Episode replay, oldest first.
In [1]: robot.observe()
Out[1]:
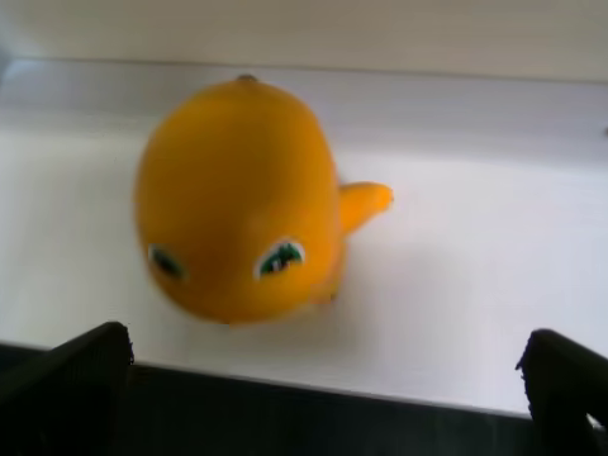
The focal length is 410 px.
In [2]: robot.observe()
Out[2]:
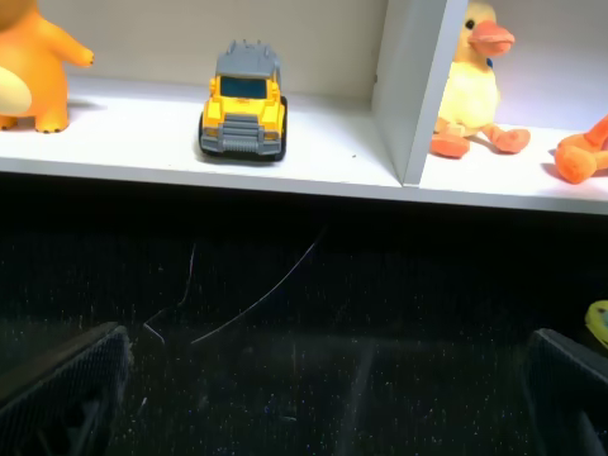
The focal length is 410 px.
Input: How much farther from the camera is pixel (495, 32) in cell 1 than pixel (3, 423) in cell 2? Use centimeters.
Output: 16.8 centimetres
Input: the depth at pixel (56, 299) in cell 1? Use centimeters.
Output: 23.2 centimetres
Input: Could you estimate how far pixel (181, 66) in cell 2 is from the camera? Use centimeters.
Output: 43.4 centimetres
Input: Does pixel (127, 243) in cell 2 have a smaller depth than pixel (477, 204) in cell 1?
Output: no
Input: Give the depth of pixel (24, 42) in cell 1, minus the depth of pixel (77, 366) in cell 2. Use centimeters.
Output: 20.3 centimetres
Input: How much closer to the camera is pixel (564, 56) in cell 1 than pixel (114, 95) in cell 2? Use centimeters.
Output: 16.2 centimetres
